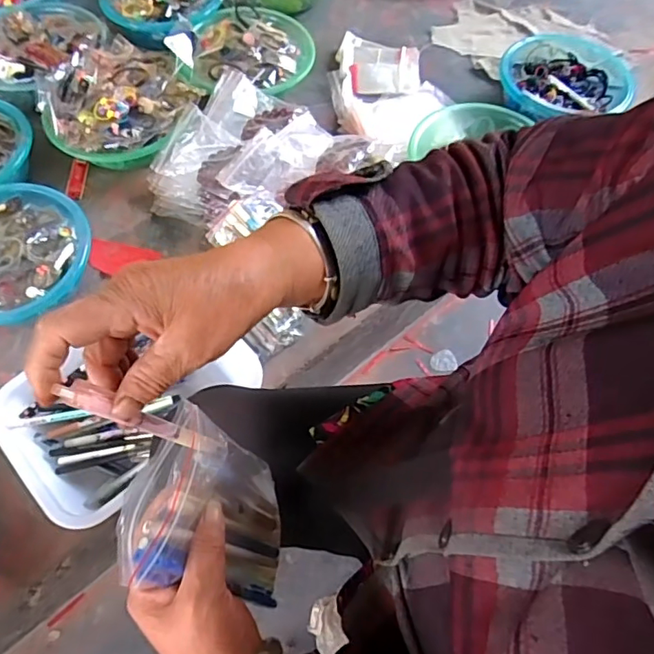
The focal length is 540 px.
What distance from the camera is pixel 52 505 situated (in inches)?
22.53

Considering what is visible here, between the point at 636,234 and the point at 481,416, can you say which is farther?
the point at 481,416

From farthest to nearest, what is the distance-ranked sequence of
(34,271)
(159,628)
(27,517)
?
(34,271)
(27,517)
(159,628)

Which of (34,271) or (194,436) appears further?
(34,271)

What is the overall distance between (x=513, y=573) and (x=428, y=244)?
0.189 m

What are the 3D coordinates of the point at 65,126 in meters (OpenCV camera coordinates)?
(-0.409, -0.313, 0.831)

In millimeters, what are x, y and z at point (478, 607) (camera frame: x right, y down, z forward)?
(71, 133, 255)

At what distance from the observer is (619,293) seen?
0.894 ft

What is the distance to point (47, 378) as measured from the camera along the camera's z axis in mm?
253

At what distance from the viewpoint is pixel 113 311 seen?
259mm

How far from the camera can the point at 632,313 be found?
0.870ft

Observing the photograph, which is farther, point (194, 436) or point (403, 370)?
point (403, 370)

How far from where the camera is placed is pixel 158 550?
0.309 metres

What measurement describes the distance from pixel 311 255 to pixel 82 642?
2.397 ft

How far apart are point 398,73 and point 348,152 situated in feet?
1.073

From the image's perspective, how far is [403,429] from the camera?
17.26 inches

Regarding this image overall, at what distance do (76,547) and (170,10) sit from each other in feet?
2.984

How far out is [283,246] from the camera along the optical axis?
0.988 ft

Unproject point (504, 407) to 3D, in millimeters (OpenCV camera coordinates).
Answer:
(97, 45, 299)

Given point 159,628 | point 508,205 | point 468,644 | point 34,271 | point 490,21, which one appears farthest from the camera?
point 490,21

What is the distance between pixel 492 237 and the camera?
36.1 cm

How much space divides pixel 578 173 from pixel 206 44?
844 millimetres

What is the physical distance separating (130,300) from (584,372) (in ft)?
0.722
